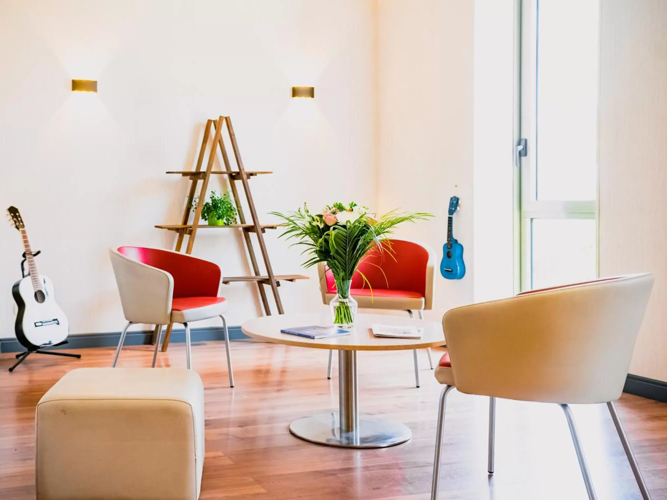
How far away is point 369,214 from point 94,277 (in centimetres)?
215

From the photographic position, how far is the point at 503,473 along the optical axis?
8.65 ft

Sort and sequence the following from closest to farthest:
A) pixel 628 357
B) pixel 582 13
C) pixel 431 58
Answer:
pixel 628 357 → pixel 582 13 → pixel 431 58

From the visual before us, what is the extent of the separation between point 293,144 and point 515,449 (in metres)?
3.38

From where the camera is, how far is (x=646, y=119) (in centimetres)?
371

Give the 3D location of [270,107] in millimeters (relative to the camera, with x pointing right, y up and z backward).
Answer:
(-474, 1076, -5636)

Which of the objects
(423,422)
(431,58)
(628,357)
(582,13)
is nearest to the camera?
(628,357)

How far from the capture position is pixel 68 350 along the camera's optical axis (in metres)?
5.12

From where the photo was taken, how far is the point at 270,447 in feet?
9.65

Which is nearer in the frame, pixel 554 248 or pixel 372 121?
pixel 554 248

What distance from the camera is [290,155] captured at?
5.71m

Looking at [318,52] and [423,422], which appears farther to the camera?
[318,52]

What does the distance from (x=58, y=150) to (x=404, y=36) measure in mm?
2626

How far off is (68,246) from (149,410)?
3.17 meters

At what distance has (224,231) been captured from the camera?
18.2 feet

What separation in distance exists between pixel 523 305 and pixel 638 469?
564 millimetres

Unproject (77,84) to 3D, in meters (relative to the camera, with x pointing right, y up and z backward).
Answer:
(-1.74, 1.12, -5.04)

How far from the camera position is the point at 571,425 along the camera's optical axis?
2051 millimetres

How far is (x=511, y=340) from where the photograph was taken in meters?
2.12

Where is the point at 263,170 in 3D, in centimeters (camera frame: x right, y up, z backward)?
(-53, 60, -562)

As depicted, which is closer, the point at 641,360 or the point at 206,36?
the point at 641,360

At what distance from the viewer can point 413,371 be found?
444 cm

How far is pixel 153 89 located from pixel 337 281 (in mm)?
2917
